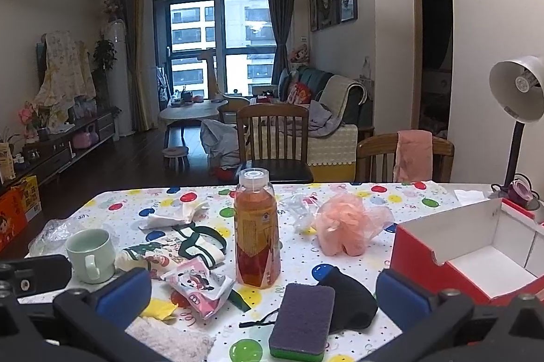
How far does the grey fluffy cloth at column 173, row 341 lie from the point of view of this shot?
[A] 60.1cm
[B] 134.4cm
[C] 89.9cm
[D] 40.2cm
D
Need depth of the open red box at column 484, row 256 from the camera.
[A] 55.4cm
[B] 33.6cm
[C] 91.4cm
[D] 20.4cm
A
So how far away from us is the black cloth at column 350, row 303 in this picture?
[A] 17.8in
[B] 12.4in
A
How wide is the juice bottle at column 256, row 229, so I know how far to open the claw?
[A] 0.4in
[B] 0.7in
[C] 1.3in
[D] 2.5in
D
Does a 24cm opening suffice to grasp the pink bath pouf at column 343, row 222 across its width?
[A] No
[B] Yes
B
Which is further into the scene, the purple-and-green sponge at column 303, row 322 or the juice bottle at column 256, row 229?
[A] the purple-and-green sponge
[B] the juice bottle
B
